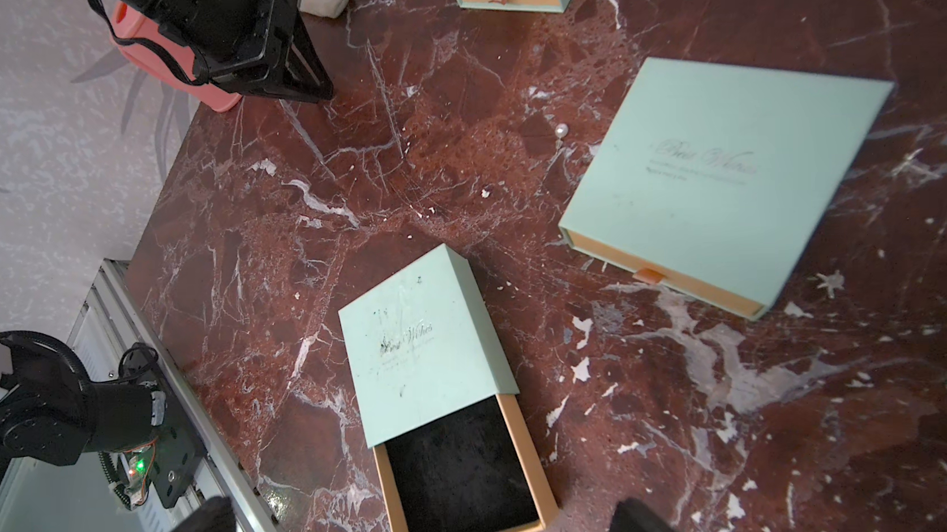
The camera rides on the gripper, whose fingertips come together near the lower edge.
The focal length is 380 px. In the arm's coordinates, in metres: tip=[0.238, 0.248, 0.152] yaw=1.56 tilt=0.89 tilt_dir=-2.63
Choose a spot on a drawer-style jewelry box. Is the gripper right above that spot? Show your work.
Drawer-style jewelry box: at (425, 342)
Where the gripper would land: (556, 459)
Error right in the image ≈ -0.062 m
Error up in the image ≈ 0.060 m
Image right, in the arm's axes = (cos(yaw), sin(yaw)) = (cos(1.56), sin(1.56)) = (0.011, 1.000)
Image up, in the arm's axes = (-sin(yaw), cos(yaw)) = (-1.000, 0.011)
Move = error right × image right + error up × image up = -0.062 × (0.011, 1.000) + 0.060 × (-1.000, 0.011) = (-0.061, -0.061) m
Goal = tip + move = (0.238, 0.248) + (-0.061, -0.061) = (0.177, 0.187) m
Distance to move = √((-0.061)² + (-0.061)²) = 0.086 m
Lined up (within 0.02 m)? 0.086 ≥ 0.02, so no
